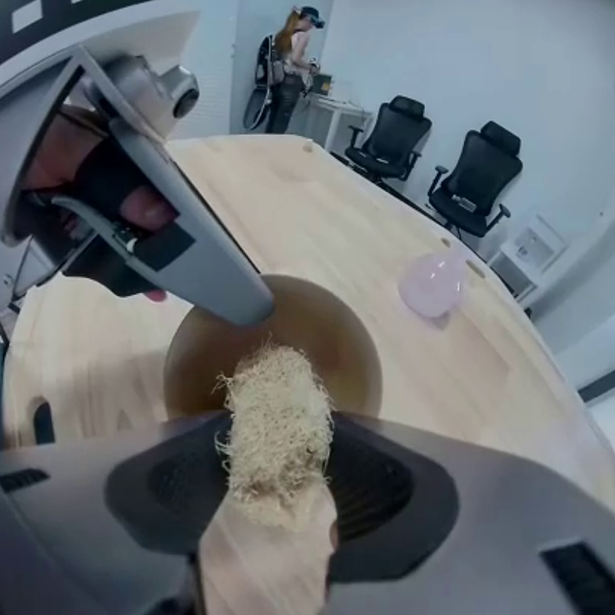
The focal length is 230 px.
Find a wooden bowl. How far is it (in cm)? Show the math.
Pixel: (313, 321)
Edge pixels: (169, 347), (373, 344)
Size in the image = √((373 - 169)² + (347 - 344)²) = 204 px
Physical size ≈ 11.9 cm
Depth = focal length · physical size / size in the image = 230 · 11.9 / 204 = 13.4 cm
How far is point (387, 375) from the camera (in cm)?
21.1
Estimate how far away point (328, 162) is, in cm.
56.7
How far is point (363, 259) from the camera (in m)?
0.319
